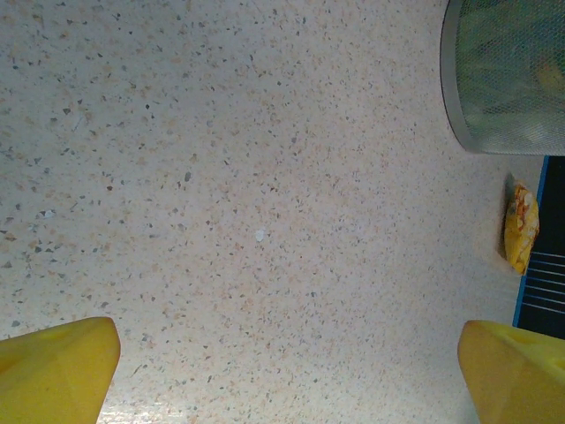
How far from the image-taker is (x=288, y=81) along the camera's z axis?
234 millimetres

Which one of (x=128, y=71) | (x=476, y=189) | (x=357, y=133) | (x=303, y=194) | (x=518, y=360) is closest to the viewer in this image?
(x=518, y=360)

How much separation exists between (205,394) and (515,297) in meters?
0.66

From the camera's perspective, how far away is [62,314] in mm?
156

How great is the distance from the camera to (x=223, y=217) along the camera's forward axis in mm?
209

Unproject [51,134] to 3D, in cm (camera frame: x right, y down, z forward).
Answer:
(-10.1, -3.3, 14.8)

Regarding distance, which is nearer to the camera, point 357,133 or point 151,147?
point 151,147

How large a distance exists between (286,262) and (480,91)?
27.7 centimetres

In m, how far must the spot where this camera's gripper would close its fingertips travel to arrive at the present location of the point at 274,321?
0.16

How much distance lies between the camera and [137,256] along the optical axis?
177 millimetres

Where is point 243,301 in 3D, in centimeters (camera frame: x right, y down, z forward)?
(-2.5, 5.9, 22.3)

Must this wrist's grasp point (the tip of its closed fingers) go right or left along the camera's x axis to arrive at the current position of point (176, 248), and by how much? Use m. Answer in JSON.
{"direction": "left", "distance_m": 0.060}

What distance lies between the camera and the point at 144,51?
171 millimetres

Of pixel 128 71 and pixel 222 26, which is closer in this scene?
pixel 128 71

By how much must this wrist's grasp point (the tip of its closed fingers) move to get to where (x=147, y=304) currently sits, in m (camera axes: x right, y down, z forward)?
(-0.073, 0.015, 0.089)

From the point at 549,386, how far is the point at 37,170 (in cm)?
18.2

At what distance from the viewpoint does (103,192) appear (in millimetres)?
164

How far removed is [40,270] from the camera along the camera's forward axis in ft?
0.49

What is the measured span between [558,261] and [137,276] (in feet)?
2.69

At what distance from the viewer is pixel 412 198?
0.36 metres

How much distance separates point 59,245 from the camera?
0.503ft

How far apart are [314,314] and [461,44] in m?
0.31

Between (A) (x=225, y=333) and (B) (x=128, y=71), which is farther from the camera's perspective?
(A) (x=225, y=333)

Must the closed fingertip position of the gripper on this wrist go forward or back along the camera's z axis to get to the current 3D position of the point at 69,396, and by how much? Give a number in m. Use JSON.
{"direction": "back", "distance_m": 0.018}

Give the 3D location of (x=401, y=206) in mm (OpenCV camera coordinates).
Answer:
(119, -5, 344)

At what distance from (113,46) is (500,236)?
1.979 ft

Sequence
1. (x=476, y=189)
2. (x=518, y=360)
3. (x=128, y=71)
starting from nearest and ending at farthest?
(x=518, y=360)
(x=128, y=71)
(x=476, y=189)
